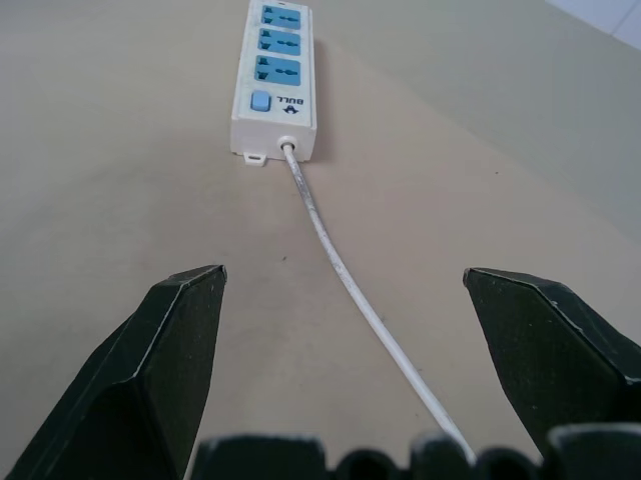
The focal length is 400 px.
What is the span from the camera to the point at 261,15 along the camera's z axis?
33.6 cm

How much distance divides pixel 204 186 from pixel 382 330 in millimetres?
148

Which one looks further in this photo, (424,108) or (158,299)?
(424,108)

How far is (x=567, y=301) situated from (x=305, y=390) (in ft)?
0.492

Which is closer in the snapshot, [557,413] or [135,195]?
[557,413]

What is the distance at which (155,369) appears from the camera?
6.2cm

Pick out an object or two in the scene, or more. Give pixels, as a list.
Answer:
- cord (341, 270)

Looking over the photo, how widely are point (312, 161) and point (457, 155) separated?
0.134m

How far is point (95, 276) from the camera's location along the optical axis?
21.1 centimetres

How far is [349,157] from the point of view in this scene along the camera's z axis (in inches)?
12.21

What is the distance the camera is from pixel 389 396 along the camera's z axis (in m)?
0.203

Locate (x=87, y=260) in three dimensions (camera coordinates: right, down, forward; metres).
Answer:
(-0.126, 0.012, 0.216)

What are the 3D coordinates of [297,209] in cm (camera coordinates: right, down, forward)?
(-1.2, -2.0, 26.9)

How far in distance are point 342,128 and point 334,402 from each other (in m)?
0.221

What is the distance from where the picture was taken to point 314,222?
262 millimetres

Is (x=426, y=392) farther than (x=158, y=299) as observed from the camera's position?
Yes

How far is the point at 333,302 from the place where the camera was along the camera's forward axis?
9.10 inches

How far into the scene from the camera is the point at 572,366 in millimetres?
65
